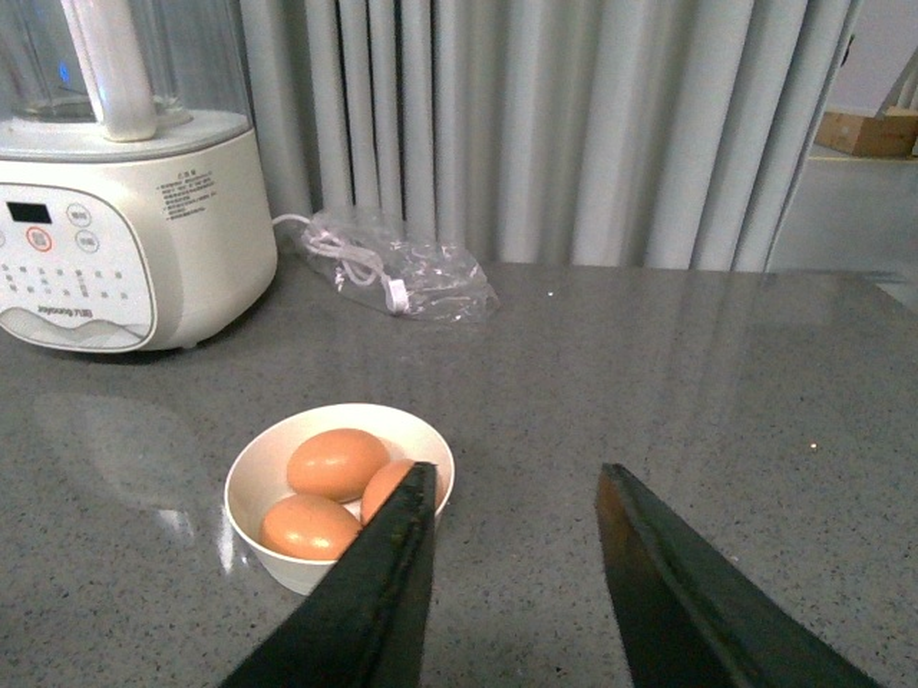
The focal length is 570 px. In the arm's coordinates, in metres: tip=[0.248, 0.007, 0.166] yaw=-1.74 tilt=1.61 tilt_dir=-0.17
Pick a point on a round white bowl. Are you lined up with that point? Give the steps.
Round white bowl: pixel (260, 457)
Where the gripper would land, going straight down: below the picture
Gap right in the picture ≈ -0.121 m
Gap up in the picture ≈ 0.175 m
Picture right, in the arm's axes = (cos(yaw), sin(yaw)) = (cos(-1.74), sin(-1.74)) = (-0.168, -0.986)
Picture up, in the arm's axes = (-sin(yaw), cos(yaw)) = (0.986, -0.168)
Move = gap right × picture right + gap up × picture up = -0.121 × (-0.168, -0.986) + 0.175 × (0.986, -0.168) = (0.193, 0.090) m
Target = tip + move = (0.248, 0.007) + (0.193, 0.090) = (0.441, 0.097) m
Length of the move = √(0.193² + 0.090²) = 0.213 m
Lined up (within 0.02 m)? 0.213 ≥ 0.02, so no
